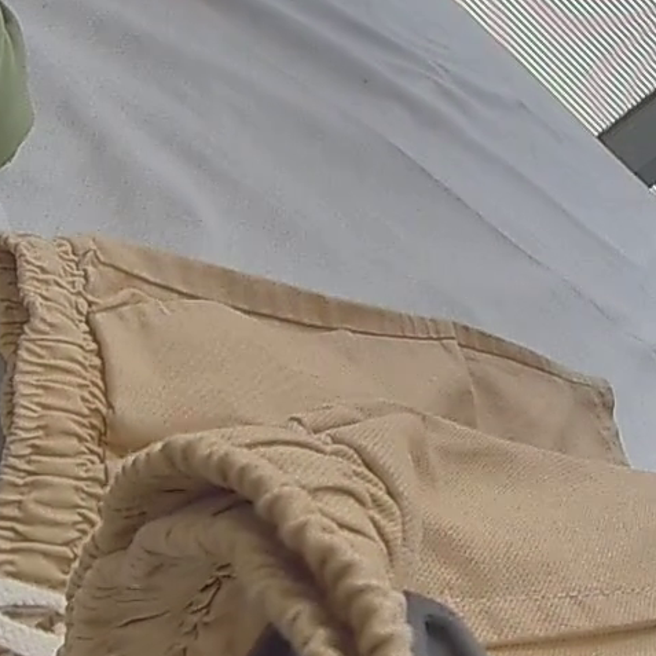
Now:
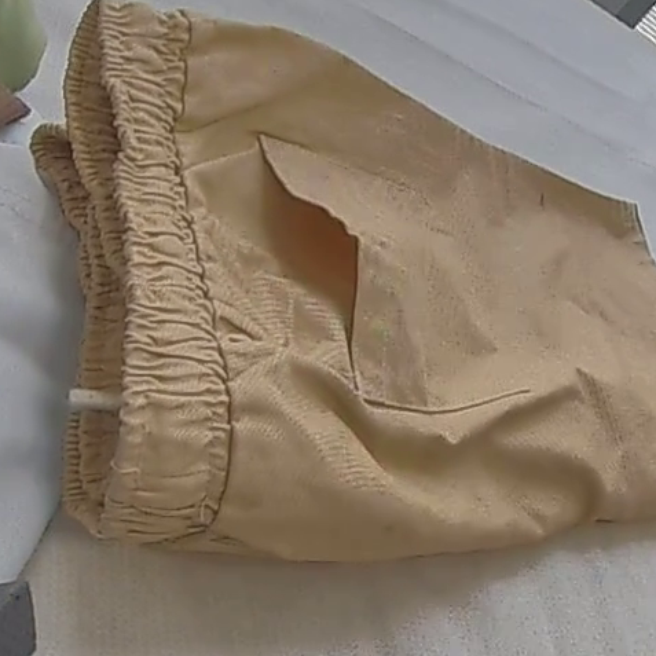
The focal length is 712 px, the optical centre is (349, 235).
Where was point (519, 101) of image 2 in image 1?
[522, 256]
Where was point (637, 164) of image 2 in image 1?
[630, 338]
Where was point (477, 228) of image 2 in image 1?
[452, 400]
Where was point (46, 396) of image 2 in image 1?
out of view
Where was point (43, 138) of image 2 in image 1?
out of view
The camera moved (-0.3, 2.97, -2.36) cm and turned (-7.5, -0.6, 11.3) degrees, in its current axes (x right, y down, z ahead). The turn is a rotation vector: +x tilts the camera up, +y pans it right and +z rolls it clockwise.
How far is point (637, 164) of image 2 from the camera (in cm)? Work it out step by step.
In image 1: (630, 338)
Lens distortion: too large to triangulate
Estimated depth ~ 73.0 cm
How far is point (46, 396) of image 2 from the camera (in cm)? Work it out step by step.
In image 1: out of view, so can't triangulate
Estimated depth ~ 19.2 cm
